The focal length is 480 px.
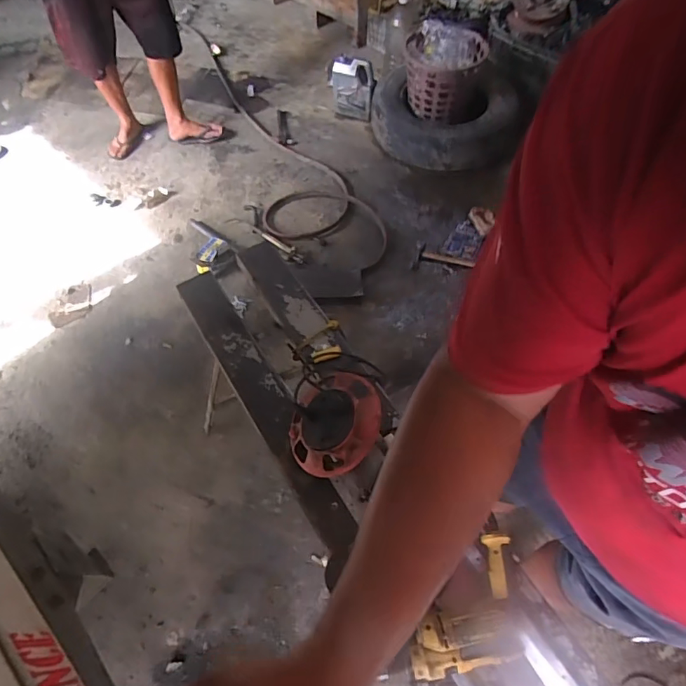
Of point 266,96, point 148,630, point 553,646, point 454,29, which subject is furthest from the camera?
point 266,96

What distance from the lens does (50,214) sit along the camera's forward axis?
6.242ft

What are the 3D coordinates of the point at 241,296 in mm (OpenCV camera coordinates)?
(-367, -169, 1733)

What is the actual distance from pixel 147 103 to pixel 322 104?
83.7 centimetres

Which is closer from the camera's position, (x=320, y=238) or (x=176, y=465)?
(x=176, y=465)

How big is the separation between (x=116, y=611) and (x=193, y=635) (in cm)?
21.4

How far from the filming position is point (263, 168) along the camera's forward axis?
211.1 cm

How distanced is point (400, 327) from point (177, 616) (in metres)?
1.085

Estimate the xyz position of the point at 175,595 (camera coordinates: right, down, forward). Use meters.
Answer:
(-0.442, 0.663, 1.259)

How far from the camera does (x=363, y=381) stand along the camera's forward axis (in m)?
0.930

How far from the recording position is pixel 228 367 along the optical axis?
1.054 meters

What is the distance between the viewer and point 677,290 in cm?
21.8

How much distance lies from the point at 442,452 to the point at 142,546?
1216 millimetres

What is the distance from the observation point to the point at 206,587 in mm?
1269

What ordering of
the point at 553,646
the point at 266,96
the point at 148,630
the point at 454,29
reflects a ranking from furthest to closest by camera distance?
the point at 266,96 → the point at 454,29 → the point at 148,630 → the point at 553,646

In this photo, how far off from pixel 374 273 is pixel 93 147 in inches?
55.00

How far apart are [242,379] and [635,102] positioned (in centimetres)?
92.4

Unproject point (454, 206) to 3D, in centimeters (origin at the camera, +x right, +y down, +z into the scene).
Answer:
(50.6, -61.7, 216.6)

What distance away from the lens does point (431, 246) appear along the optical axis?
1.932m

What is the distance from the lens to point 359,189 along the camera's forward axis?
2.014 m

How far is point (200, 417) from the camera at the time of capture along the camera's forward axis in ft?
4.965

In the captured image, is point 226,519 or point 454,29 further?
point 454,29

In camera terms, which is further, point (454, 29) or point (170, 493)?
point (454, 29)
